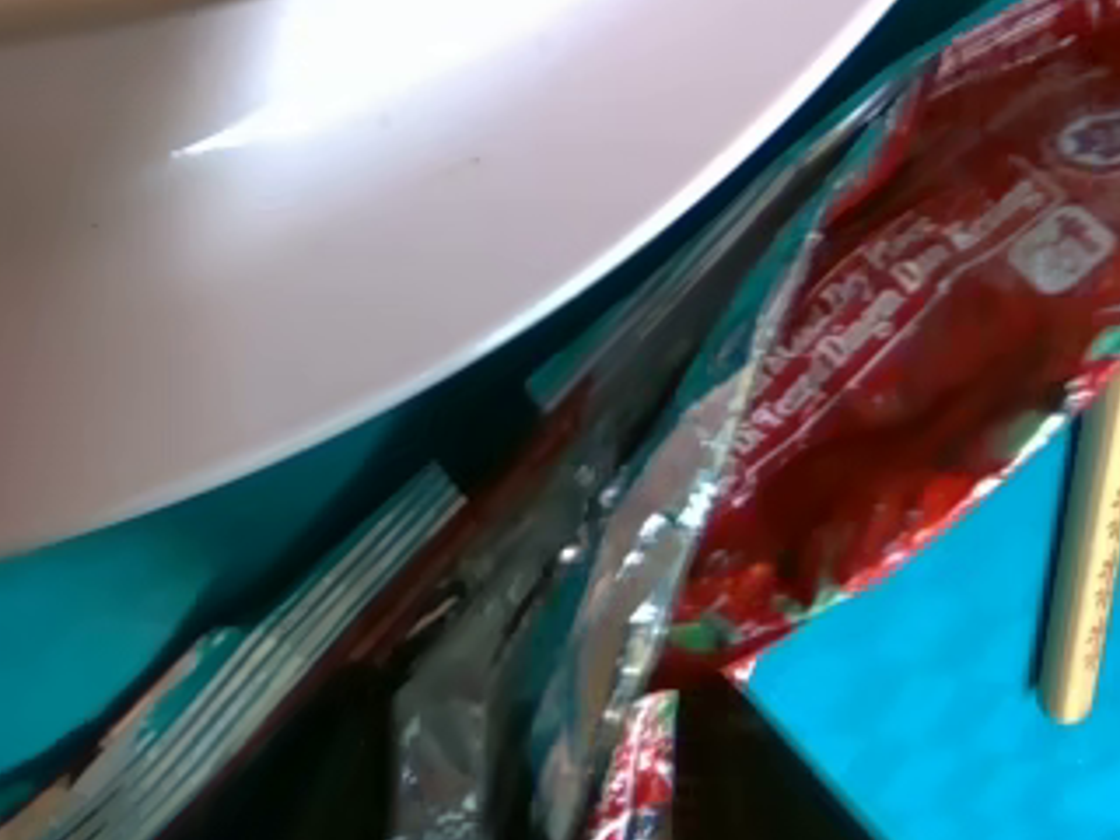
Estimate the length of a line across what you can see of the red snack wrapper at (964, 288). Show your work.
Actual span ≈ 2.2 cm
Edges: (862, 179), (1077, 409)
Span in pixels = √((1077 - 862)² + (409 - 179)²) = 315 px
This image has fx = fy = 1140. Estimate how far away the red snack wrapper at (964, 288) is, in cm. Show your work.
Depth = focal length × actual span / span in pixels = 1140 × 2.2 / 315 = 8.0 cm
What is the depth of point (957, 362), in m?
0.074
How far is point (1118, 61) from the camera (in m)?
0.083
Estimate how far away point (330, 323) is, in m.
0.076
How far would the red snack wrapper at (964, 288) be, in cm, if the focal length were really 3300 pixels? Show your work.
Depth = focal length × actual span / span in pixels = 3300 × 2.2 / 315 = 23.0 cm
